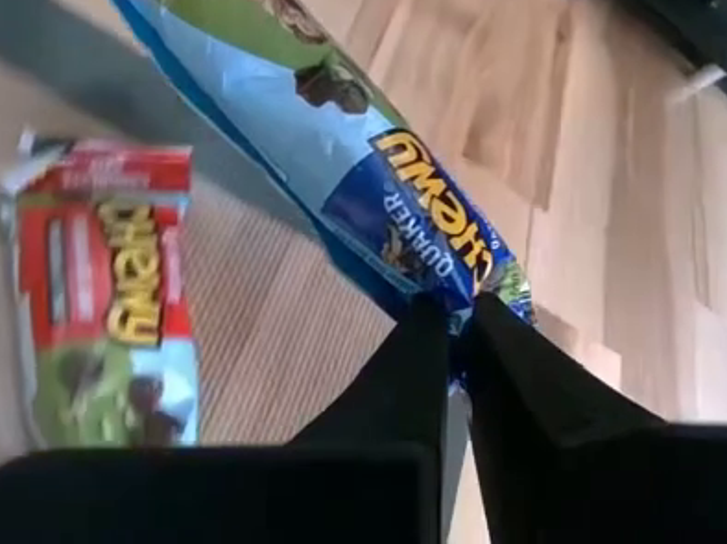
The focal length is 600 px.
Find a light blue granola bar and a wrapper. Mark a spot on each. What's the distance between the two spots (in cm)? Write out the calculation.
Light blue granola bar: at (277, 85), depth ≈ 10.3 cm
Wrapper: at (438, 275), depth ≈ 10.1 cm
Offset in the image plane ≈ 4.3 cm
Depth offset = 10.3 - 10.1 = 0.2 cm
Total distance = √(offset in the image plane² + depth offset²) = √(4.3² + 0.2²) = 4.3 cm
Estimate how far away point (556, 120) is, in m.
0.266
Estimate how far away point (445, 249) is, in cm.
10.1
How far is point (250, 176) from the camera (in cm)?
17.1
